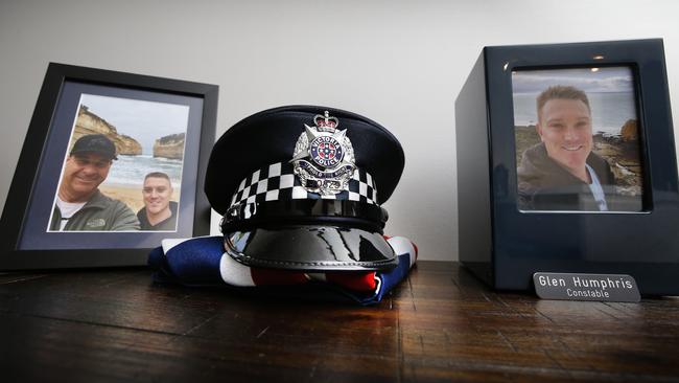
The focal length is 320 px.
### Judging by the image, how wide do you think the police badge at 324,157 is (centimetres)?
7.2 cm.

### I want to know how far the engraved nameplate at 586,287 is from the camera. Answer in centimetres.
34.0 cm.

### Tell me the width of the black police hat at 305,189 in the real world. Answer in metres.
0.210 m.

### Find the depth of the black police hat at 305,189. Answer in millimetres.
366 mm.

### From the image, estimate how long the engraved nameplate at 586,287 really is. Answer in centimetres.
11.2 cm.

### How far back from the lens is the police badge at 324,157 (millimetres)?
363 mm.

